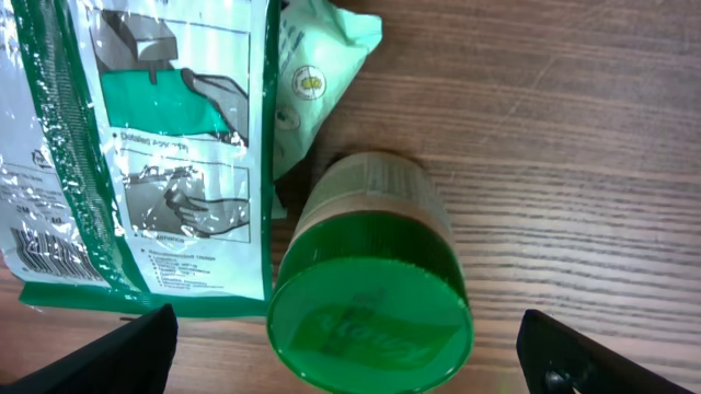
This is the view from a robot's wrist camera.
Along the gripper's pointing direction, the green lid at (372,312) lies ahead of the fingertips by 9 mm.
